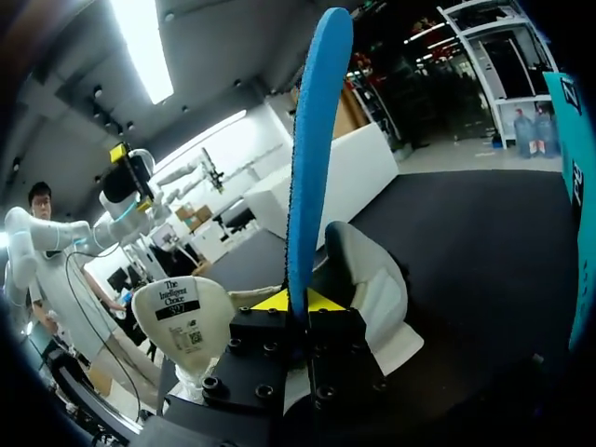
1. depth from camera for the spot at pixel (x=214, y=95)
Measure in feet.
12.9ft
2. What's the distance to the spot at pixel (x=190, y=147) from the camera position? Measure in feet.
13.1ft
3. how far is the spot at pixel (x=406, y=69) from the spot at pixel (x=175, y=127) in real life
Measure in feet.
17.0ft
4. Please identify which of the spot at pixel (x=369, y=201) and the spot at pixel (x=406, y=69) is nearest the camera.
the spot at pixel (x=369, y=201)
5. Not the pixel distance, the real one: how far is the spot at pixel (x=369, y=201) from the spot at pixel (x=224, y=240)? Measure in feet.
12.6ft
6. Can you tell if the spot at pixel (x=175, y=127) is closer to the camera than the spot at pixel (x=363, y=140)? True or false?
false
